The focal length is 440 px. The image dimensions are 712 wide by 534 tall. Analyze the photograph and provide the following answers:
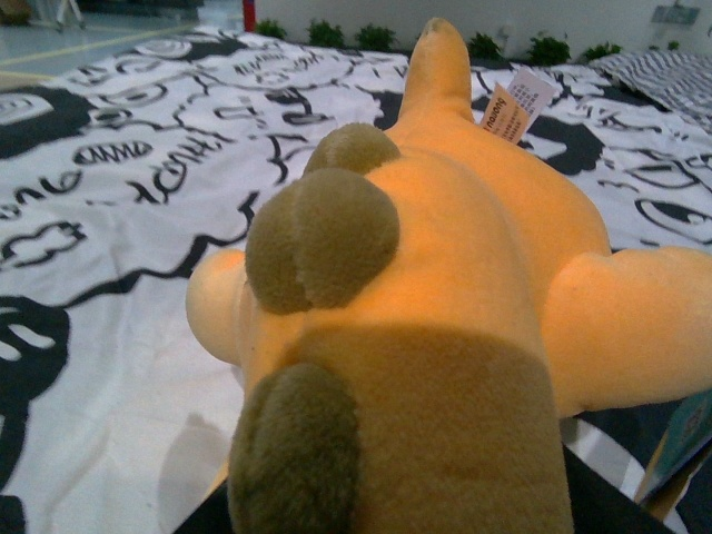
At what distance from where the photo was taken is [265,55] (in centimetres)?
103.5

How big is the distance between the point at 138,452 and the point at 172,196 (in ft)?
0.92

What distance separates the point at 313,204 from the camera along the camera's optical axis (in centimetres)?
5.6

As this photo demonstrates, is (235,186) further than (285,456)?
Yes

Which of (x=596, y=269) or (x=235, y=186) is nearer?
(x=596, y=269)

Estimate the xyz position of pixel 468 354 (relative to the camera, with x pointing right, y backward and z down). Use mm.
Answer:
(14, -55, 10)

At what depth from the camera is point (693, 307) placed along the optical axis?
0.372 feet

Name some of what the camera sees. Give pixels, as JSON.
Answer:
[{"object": "paper tag", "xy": [514, 105]}, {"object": "plush toy", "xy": [445, 278]}]

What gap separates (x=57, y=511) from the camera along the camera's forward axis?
17.5cm

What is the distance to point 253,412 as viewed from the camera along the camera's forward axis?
2.04 inches

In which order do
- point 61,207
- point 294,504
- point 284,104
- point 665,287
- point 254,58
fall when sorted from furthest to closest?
point 254,58 > point 284,104 > point 61,207 > point 665,287 > point 294,504

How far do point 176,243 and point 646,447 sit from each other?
0.33 metres

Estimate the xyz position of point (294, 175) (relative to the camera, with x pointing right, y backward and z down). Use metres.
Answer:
(-0.066, -0.478, -0.104)

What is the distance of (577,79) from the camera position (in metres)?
1.02

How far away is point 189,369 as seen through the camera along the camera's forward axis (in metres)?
0.24

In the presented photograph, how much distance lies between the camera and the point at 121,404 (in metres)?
0.22

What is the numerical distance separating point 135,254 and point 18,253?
83 millimetres

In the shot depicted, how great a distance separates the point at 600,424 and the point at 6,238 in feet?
1.39
